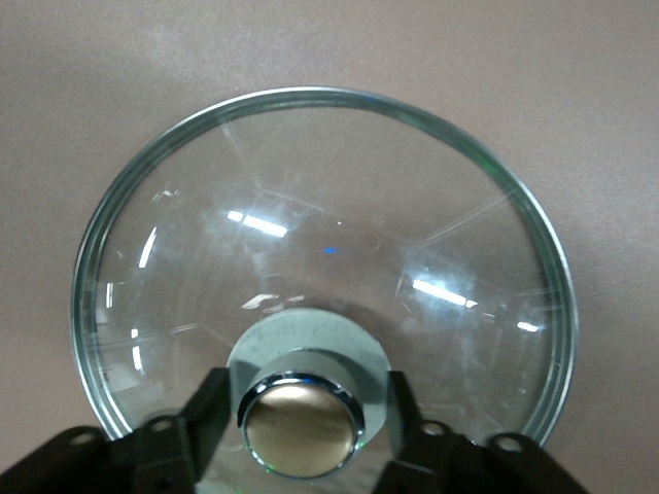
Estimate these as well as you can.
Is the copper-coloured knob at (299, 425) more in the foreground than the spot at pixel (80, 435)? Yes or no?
No
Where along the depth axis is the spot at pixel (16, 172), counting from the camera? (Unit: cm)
Roughly 18.5 centimetres
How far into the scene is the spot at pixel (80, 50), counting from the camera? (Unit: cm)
Roughly 17.1 centimetres
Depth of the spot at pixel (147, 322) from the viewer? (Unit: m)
Roughly 0.198 metres
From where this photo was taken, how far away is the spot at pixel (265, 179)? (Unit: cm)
Roughly 17.9 centimetres
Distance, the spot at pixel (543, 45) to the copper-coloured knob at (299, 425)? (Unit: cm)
Roughly 17.6 centimetres
